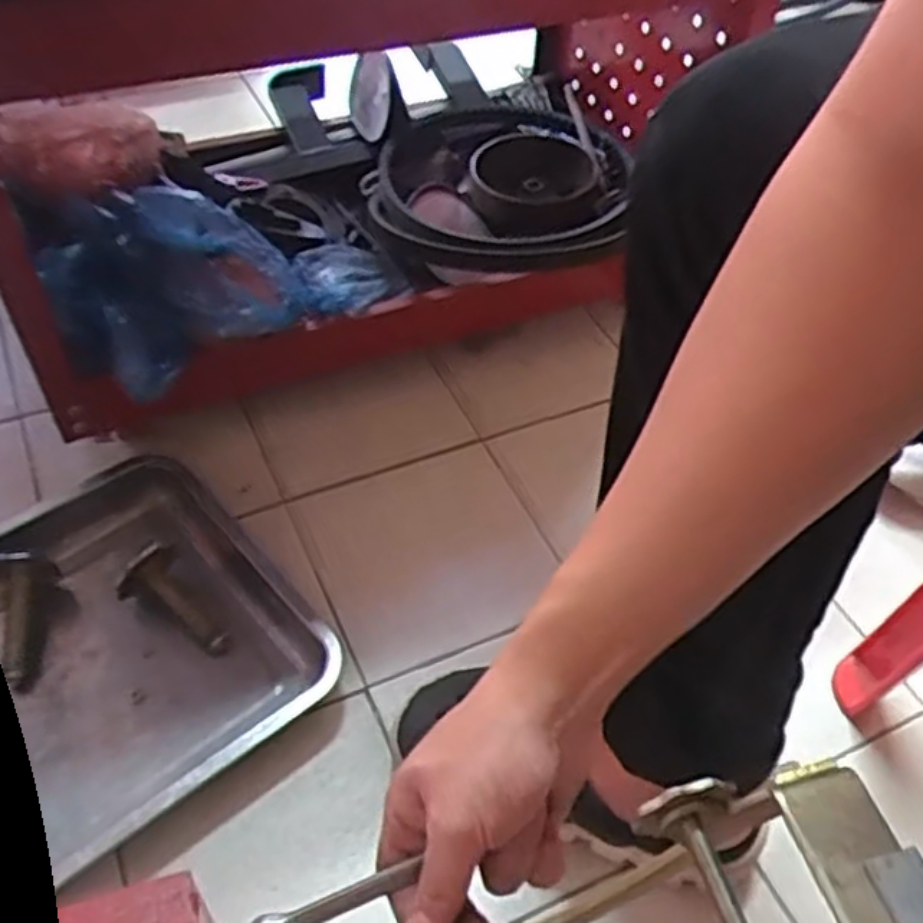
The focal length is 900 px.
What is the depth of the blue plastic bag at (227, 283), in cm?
76.0
